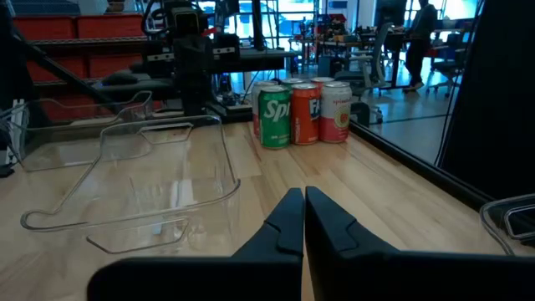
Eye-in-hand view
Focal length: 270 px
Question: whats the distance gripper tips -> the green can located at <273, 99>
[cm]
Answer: 42.9

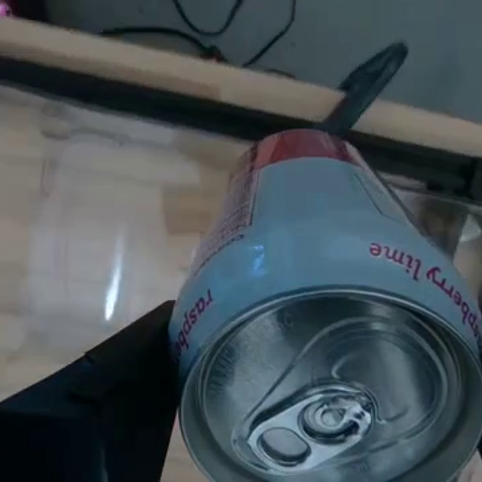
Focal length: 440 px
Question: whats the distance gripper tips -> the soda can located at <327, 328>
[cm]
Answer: 3.4

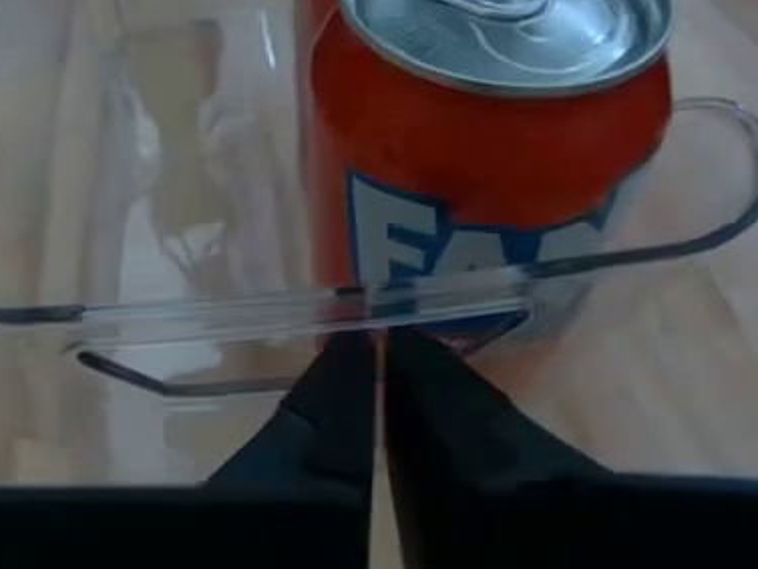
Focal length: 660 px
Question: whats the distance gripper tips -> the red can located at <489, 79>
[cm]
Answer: 4.9

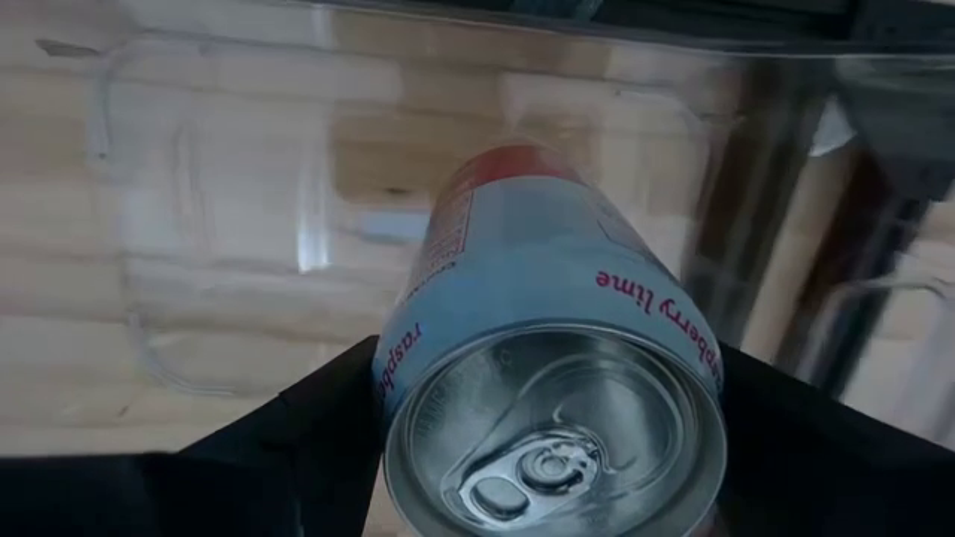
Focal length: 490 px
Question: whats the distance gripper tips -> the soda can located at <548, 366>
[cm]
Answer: 3.3

